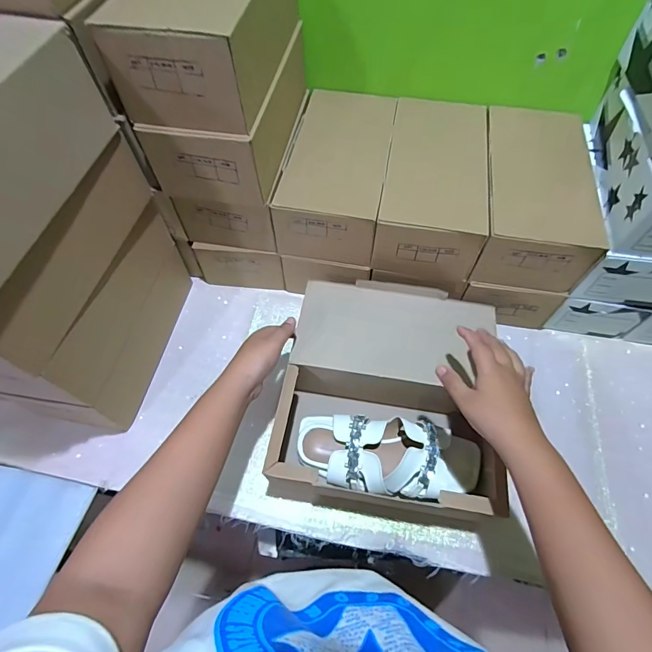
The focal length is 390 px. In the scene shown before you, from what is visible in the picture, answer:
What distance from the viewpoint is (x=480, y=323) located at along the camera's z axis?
539mm

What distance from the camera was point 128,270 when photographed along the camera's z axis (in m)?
0.504

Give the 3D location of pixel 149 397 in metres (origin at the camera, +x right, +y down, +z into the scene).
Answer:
(-0.267, 0.108, 0.593)

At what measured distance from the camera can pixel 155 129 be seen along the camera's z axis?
1.455 ft

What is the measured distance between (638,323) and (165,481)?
0.666m

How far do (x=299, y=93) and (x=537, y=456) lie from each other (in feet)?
1.920

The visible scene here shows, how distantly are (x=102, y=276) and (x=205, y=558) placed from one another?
1.016m

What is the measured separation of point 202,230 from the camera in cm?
58.7

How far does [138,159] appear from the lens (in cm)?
48.0

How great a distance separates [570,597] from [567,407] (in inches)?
13.17

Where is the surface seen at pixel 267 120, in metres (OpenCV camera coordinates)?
(-0.070, -0.248, 0.471)

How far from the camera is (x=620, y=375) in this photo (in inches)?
23.29

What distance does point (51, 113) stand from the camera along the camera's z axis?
1.127 ft

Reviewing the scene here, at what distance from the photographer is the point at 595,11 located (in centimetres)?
50.3

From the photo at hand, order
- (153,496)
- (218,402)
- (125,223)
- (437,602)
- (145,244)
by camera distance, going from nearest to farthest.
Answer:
(153,496)
(218,402)
(125,223)
(145,244)
(437,602)

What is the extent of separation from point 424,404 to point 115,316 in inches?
16.94

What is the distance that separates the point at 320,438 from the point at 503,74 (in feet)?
1.884

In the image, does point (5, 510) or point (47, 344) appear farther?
point (5, 510)

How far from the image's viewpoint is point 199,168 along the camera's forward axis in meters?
0.472

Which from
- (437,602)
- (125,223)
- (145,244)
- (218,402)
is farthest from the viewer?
(437,602)

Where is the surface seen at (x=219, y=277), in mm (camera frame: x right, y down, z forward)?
(-181, -83, 667)

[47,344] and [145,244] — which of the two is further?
[145,244]

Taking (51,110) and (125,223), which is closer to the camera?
(51,110)
